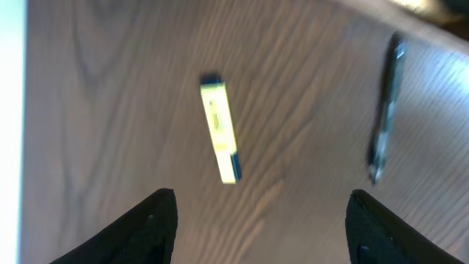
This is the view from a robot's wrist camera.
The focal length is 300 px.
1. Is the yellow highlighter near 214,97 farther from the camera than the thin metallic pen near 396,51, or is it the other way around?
Looks like the yellow highlighter.
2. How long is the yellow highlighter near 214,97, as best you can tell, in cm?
It's 11.7 centimeters long.
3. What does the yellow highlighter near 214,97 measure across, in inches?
roughly 1.0 inches
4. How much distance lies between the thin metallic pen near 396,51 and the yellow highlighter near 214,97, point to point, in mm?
Best guess: 172 millimeters.
